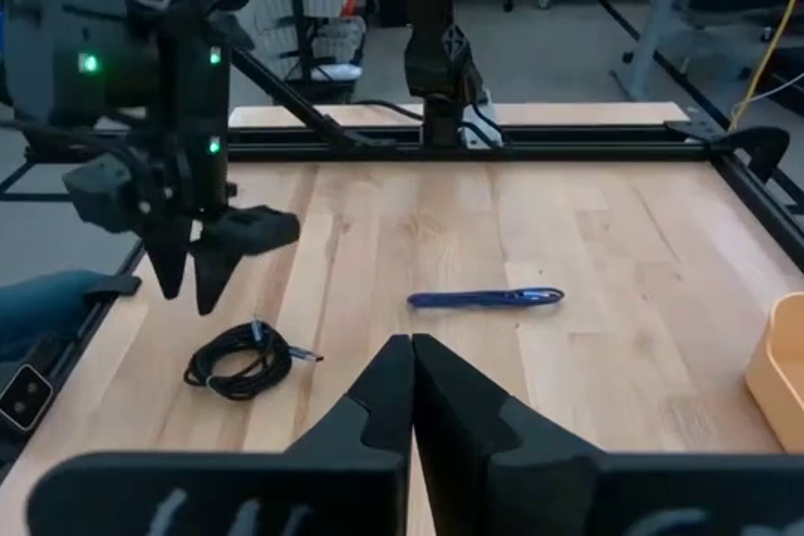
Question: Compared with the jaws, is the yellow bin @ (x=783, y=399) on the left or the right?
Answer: right

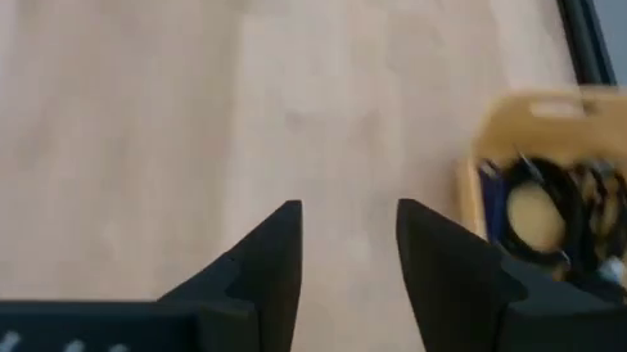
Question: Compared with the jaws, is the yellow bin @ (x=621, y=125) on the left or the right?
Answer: right

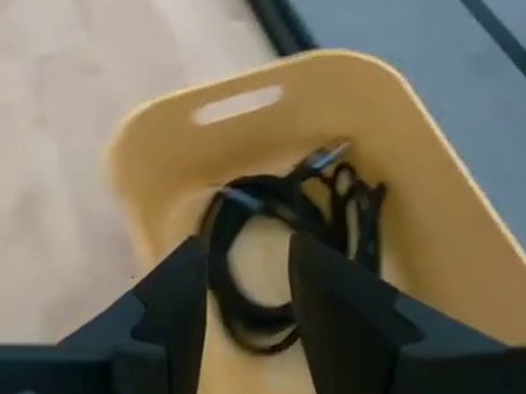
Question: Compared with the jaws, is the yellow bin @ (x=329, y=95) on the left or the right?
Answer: right

